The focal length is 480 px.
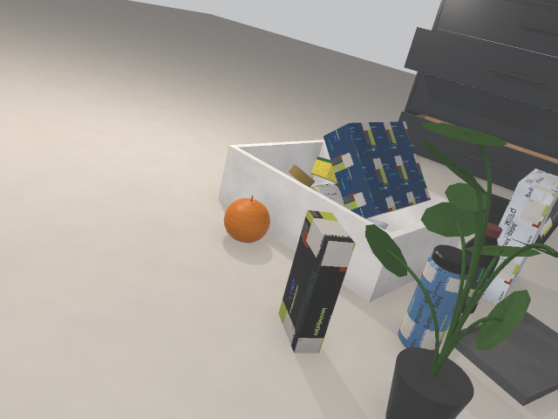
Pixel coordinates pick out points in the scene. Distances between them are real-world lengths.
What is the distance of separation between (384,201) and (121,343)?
19.60 inches

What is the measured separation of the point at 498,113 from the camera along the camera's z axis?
1.613m

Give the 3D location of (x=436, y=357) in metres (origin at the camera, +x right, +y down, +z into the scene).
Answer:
(0.171, 0.160, 0.517)

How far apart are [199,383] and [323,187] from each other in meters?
0.548

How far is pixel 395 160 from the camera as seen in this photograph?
35.72 inches

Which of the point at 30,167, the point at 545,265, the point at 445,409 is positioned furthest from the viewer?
the point at 545,265

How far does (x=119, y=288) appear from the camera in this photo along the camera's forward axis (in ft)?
2.156

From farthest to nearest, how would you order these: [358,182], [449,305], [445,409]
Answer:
1. [358,182]
2. [449,305]
3. [445,409]

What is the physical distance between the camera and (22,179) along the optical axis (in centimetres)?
88.3

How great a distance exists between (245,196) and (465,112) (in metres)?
1.070

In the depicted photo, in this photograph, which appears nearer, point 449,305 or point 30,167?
point 449,305

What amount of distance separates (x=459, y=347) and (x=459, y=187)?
0.964ft

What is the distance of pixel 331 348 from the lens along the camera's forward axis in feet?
2.115

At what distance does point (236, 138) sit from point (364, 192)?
691 mm

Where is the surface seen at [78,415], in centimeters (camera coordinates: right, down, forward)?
(-19.5, 20.1, 46.5)

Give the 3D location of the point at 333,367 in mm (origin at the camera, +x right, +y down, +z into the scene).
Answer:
(70, 202, 612)

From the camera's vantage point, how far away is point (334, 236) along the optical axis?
22.27 inches

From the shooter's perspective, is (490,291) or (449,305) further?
(490,291)

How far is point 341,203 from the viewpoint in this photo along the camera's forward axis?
1011mm

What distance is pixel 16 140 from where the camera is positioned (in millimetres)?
1039

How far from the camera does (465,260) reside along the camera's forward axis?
1.671ft

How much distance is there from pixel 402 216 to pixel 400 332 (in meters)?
0.389

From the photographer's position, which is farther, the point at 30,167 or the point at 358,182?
the point at 30,167
